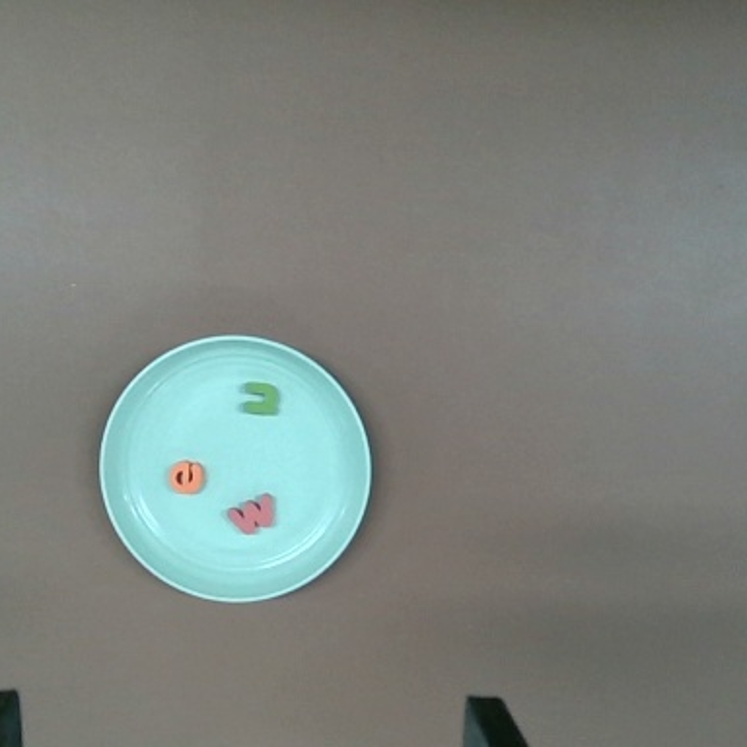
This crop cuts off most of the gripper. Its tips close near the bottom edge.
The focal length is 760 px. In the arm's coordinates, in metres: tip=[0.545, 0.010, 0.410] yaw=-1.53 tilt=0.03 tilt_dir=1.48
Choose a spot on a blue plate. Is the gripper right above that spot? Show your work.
Blue plate: pixel (290, 444)
Going straight down, the gripper lands at: (295, 457)
Offset right in the image: about -0.004 m
Offset up in the image: about 0.010 m
Image right, in the arm's axes = (cos(yaw), sin(yaw)) = (cos(-1.53), sin(-1.53)) = (0.041, -0.999)
Image up, in the arm's axes = (-sin(yaw), cos(yaw)) = (0.999, 0.041)
Move = offset right * image right + offset up * image up = -0.004 * (0.041, -0.999) + 0.010 * (0.999, 0.041) = (0.010, 0.004) m
Goal = tip + move = (0.545, 0.010) + (0.010, 0.004) = (0.555, 0.014) m
Distance to move = sqrt(0.010^2 + 0.004^2) = 0.011 m
Lined up (within 0.02 m)? 0.011 < 0.02, so yes
